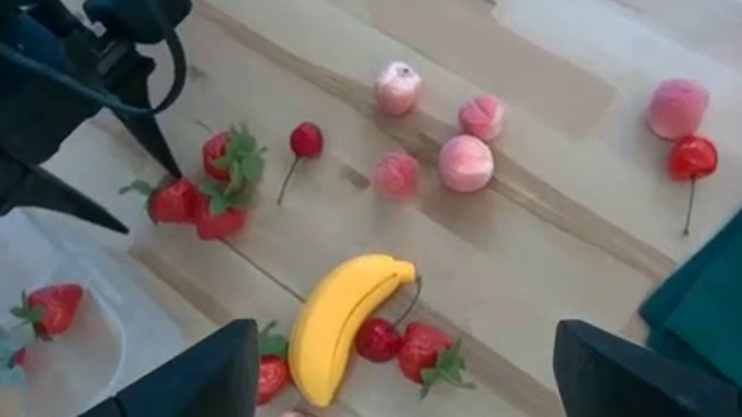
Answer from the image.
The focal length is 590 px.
If you read the photo like a line of Hebrew text, does the strawberry at 49,307 come before or after the middle?
=> after
If the red cherry at 693,149 were shoved sideways into the banana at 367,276, which side of the red cherry at 693,149 would take the hit, right or left, as the camera sees it?
=> left
Which half of the picture would contain the red cherry at 693,149, right or left, after a flip that keeps the left and right edges where they are?
=> right
